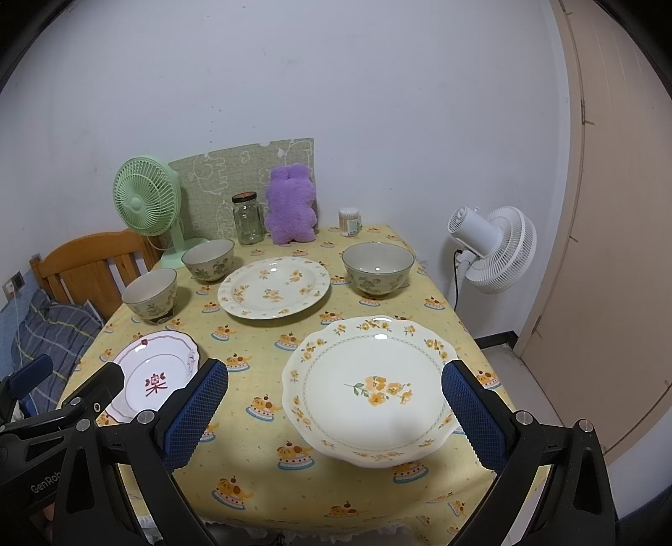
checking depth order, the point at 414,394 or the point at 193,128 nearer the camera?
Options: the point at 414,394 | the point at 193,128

the point at 414,394

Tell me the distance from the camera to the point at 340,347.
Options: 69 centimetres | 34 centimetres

34 centimetres

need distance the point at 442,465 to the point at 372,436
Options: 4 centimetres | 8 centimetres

8 centimetres

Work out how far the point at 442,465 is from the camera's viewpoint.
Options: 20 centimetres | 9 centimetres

20 centimetres

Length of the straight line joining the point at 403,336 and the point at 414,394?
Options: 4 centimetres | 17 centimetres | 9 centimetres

9 centimetres

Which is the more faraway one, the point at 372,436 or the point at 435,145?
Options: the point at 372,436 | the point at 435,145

the point at 435,145

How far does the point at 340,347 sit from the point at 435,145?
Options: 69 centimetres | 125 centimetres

69 centimetres

